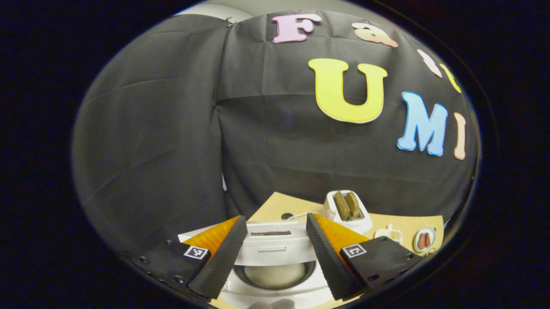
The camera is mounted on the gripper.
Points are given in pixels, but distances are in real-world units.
distance from point (383, 109) to point (258, 149) is roughly 25.3 inches
distance from point (322, 190) to point (381, 116) is roughly 19.7 inches
distance from point (373, 218) to point (191, 215) is roughly 39.7 inches
The z-distance from the camera to point (191, 215) is 25.3 inches.
From the viewpoint of this photo, point (383, 109) is 16.4 inches away.
